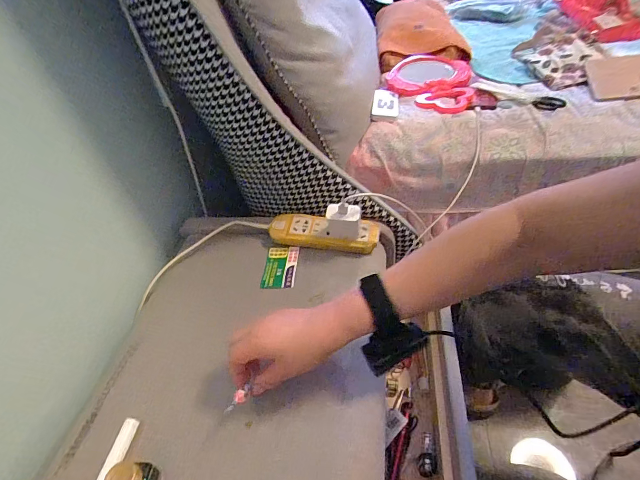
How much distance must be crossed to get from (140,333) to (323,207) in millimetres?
345

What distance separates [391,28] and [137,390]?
3.385ft

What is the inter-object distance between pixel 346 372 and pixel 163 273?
0.349 meters

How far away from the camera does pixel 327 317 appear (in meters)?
0.353

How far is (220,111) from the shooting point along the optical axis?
1.617 ft

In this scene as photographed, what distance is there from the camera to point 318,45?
1.845 feet

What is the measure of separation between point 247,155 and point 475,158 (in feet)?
1.413

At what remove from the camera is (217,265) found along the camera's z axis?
57.9 cm

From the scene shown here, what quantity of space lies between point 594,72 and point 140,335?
1.031 m

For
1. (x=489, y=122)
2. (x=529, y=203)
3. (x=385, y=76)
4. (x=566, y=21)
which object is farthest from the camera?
(x=566, y=21)

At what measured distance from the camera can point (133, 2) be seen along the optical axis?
405 mm

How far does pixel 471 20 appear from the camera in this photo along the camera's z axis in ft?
4.007

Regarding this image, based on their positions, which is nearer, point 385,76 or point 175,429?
point 175,429

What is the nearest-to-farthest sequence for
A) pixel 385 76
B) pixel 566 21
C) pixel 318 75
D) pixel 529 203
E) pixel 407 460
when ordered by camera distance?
pixel 529 203 < pixel 407 460 < pixel 318 75 < pixel 385 76 < pixel 566 21

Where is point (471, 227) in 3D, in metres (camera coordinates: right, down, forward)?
(0.156, -0.013, 0.355)

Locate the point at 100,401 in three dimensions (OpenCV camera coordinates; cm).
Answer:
(-27.4, 20.1, 42.9)

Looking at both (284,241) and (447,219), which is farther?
(447,219)

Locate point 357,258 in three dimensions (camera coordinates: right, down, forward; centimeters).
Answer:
(6.1, 3.1, 56.1)

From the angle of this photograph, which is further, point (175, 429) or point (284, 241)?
point (284, 241)

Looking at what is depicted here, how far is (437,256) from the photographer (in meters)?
0.360

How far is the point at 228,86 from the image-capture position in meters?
0.458

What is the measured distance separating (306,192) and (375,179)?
7.39 inches

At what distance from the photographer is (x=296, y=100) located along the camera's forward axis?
22.65 inches
